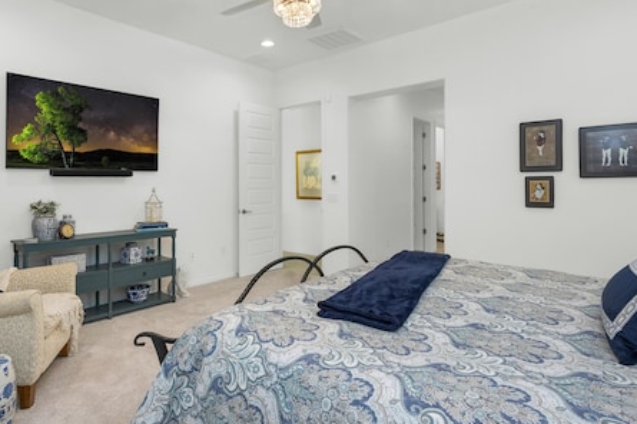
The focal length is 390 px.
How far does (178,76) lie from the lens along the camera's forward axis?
14.4 ft

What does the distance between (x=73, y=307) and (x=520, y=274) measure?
2.88m

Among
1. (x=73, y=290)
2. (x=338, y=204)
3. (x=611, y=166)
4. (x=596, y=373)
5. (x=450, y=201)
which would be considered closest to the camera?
(x=596, y=373)

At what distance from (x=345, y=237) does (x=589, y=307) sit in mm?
3350

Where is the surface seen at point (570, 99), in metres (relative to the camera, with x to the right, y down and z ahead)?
(2.15, -0.99, 3.64)

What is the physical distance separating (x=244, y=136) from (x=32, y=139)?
97.1 inches

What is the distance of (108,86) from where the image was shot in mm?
3754

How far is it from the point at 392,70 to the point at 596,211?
7.83 ft

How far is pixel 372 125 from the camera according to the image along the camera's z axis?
18.3ft

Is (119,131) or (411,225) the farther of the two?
(411,225)

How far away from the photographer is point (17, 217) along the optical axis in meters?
3.18

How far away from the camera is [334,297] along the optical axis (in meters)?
1.72

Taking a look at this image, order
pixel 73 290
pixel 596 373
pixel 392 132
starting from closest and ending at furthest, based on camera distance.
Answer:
pixel 596 373, pixel 73 290, pixel 392 132

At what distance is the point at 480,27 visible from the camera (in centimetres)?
401

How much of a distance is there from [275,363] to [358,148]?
4.31 m

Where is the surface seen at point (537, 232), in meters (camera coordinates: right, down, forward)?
(1.96, 0.17, 3.86)

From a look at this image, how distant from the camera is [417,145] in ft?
22.8

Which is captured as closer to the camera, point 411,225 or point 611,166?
point 611,166

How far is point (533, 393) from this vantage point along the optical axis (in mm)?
1075

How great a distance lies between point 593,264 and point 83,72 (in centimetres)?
495

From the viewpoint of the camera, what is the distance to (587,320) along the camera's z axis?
66.4 inches

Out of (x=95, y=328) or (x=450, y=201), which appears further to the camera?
(x=450, y=201)

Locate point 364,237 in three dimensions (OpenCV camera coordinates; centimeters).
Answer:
(58, 32, 544)
